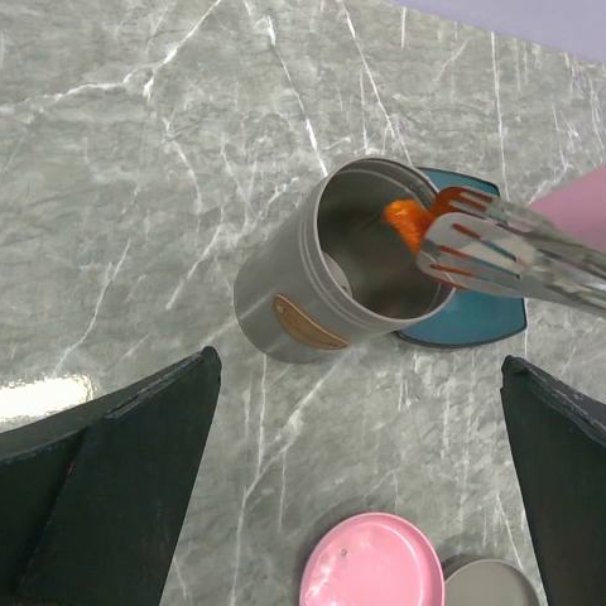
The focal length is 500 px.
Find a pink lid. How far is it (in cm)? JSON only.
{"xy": [373, 561], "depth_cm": 39.0}
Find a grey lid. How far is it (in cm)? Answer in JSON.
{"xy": [482, 581], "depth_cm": 43.3}
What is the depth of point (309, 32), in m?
0.501
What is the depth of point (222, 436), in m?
0.364
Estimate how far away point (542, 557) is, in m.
0.112
